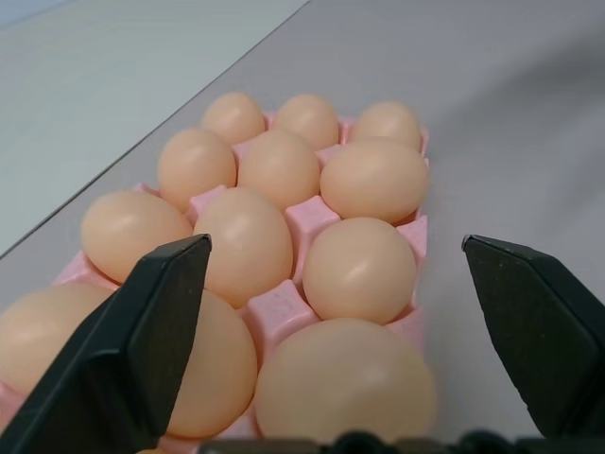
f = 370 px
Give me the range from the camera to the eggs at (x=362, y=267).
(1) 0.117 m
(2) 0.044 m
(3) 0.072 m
1
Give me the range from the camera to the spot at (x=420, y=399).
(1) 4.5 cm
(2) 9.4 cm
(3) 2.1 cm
2
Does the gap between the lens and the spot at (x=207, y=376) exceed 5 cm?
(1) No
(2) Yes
2
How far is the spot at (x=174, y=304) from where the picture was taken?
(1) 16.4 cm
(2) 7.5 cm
2
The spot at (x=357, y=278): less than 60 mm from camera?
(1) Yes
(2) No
2
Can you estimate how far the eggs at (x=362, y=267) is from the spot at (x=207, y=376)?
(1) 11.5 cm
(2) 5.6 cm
2
